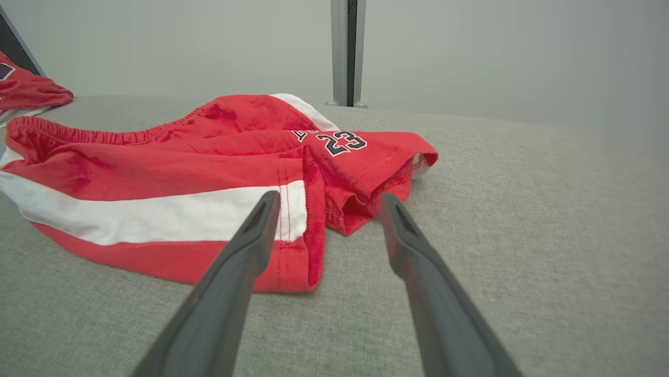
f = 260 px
Prompt: Does the garment at (172,173) fall at a range of less than 12 inches from the camera? (Y/N)
Response: Y

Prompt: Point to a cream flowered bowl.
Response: cream flowered bowl not found

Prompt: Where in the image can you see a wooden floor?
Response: not visible

